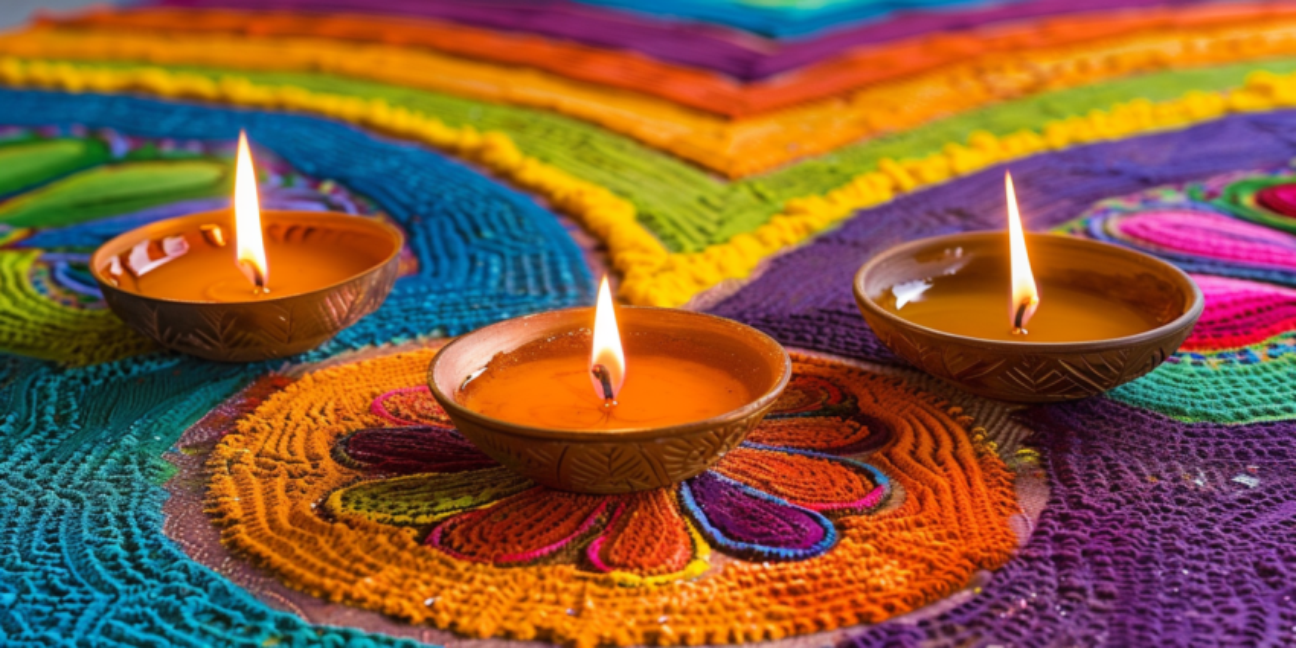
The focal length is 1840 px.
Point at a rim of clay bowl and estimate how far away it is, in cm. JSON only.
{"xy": [610, 433], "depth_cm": 39.1}
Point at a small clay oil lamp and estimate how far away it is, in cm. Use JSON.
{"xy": [609, 392], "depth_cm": 42.2}
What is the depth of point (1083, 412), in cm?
47.0
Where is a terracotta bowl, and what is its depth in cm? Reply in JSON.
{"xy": [615, 447], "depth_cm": 39.4}
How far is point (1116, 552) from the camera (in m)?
0.41
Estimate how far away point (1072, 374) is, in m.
0.45
